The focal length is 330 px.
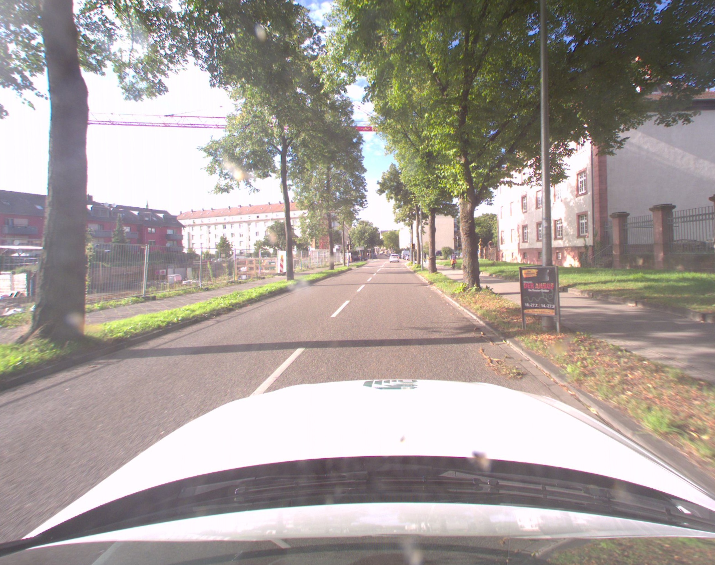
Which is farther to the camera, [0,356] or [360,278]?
[360,278]

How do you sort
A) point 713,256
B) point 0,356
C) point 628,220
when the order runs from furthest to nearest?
point 628,220, point 713,256, point 0,356

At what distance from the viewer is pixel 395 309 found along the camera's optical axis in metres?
9.27

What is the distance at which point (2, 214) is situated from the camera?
2251 inches

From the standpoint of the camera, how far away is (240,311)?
10.2m

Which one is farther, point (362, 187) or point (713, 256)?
point (362, 187)

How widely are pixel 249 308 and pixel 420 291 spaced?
272 inches

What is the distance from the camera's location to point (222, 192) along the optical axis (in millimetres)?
17463

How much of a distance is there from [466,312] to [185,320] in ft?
23.0

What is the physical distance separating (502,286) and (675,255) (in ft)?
36.3

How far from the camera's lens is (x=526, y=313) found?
726 cm

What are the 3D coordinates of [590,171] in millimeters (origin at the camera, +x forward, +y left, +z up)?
(22943, -17543, 8212)

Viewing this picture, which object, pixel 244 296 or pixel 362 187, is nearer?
pixel 244 296

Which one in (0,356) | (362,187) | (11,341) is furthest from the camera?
(362,187)

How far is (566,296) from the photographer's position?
9875mm

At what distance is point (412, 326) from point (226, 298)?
290 inches

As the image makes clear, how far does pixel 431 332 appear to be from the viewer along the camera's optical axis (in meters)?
6.62

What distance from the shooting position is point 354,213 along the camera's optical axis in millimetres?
37720

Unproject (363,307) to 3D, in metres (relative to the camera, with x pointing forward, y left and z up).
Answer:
(9.89, -0.21, -0.69)

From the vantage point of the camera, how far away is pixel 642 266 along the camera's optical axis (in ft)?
60.7

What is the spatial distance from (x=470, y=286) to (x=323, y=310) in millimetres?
5016

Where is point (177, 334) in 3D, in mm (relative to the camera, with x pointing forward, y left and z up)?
(7509, 3761, -1064)

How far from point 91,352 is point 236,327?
98.9 inches
